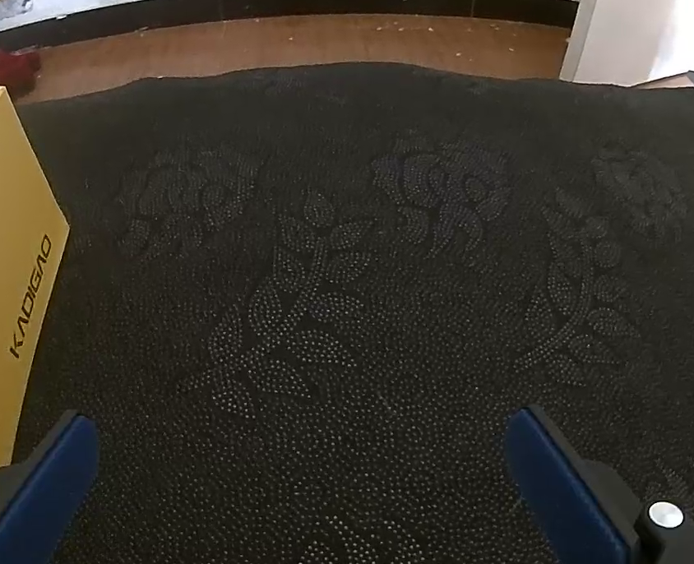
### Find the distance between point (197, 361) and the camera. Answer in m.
approximately 0.237 metres

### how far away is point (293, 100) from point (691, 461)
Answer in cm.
approximately 36.1 centimetres

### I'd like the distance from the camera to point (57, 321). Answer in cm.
approximately 24.4 centimetres

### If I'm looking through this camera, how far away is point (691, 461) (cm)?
approximately 21.1 centimetres

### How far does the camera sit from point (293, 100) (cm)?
approximately 36.7 centimetres

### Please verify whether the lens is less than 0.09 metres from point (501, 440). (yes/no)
no

